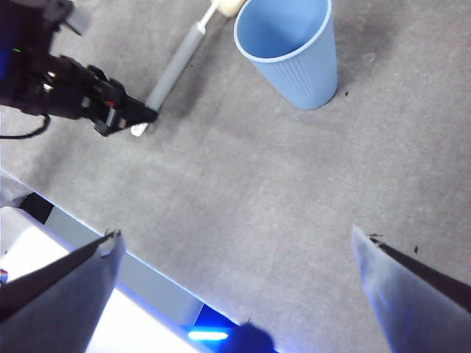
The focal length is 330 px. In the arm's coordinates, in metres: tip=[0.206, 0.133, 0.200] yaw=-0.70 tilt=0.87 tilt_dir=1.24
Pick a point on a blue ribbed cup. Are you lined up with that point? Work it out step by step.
Blue ribbed cup: at (285, 36)
Going straight down, the gripper lands at: (323, 286)
Gap right in the image ≈ -0.005 m
Gap up in the image ≈ 0.228 m
Image right, in the arm's axes = (cos(yaw), sin(yaw)) = (cos(-0.70), sin(-0.70)) = (0.765, -0.644)
Image up, in the arm's axes = (-sin(yaw), cos(yaw)) = (0.644, 0.765)
Move = gap right × image right + gap up × image up = -0.005 × (0.765, -0.644) + 0.228 × (0.644, 0.765) = (0.143, 0.178) m
New position = tip + move = (0.206, 0.133) + (0.143, 0.178) = (0.349, 0.311) m
Distance to move = √(0.143² + 0.178²) = 0.228 m
Lined up (within 0.02 m)? 0.228 ≥ 0.02, so no
